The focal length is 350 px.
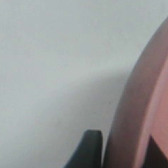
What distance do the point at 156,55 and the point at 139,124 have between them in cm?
2.3

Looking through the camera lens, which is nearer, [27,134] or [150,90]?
[150,90]

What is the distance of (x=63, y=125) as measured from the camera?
285 mm

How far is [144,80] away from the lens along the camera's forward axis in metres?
0.10

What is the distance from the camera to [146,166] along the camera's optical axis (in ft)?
0.30

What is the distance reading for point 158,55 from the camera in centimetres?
10.2

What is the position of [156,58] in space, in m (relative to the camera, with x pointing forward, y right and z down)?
(0.102, 0.022, -0.008)

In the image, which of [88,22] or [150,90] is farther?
[88,22]

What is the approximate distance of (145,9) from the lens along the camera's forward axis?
0.33 m

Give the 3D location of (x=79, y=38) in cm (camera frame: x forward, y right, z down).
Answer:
(29.4, -0.4, -3.8)

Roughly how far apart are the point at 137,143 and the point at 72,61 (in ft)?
0.67

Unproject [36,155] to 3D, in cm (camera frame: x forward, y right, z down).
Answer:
(27.4, -3.6, 5.4)

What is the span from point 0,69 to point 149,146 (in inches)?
7.09

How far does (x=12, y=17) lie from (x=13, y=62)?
3.4 cm

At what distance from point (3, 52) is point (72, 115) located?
0.07m

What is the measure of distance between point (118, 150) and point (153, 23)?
25.9cm

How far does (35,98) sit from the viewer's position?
274 millimetres

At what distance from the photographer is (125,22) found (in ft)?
1.05

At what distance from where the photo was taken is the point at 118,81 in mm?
313

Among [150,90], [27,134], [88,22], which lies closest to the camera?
[150,90]

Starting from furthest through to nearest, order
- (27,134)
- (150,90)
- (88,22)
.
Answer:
(88,22) > (27,134) > (150,90)

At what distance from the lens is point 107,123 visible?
1.008 ft
